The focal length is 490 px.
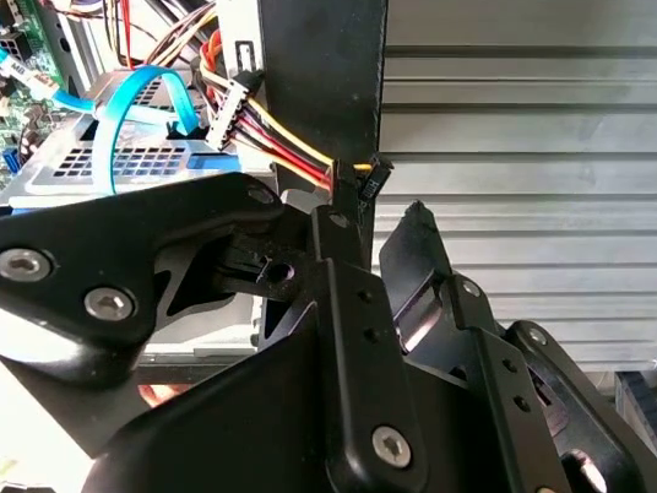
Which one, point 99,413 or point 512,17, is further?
point 512,17

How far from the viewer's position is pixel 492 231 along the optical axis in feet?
1.37

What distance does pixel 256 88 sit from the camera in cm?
14.3

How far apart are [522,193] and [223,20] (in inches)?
12.37

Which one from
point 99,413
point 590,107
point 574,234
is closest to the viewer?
point 99,413

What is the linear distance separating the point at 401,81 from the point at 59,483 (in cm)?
31.1

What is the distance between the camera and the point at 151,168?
0.751ft

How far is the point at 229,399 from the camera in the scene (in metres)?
0.07

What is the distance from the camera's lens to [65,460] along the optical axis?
0.06 m

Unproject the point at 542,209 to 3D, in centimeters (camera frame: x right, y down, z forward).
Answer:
(17.9, -3.1, 40.1)

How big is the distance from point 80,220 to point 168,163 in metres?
0.16

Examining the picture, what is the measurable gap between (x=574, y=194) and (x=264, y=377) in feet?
1.26

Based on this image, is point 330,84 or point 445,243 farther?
point 445,243

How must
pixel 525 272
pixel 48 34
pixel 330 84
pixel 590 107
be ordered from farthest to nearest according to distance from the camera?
1. pixel 525 272
2. pixel 590 107
3. pixel 48 34
4. pixel 330 84

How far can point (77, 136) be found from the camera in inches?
9.96

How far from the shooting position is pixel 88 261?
75 millimetres

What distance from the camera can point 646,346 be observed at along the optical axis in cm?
52.9

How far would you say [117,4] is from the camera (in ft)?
0.73

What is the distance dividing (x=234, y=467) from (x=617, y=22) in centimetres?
35.0

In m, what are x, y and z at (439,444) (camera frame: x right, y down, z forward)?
(0.018, 0.033, 0.080)

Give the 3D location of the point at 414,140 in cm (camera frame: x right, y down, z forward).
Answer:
(6.4, -7.9, 35.8)

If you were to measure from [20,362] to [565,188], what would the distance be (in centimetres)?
40.0

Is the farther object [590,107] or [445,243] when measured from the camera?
[445,243]
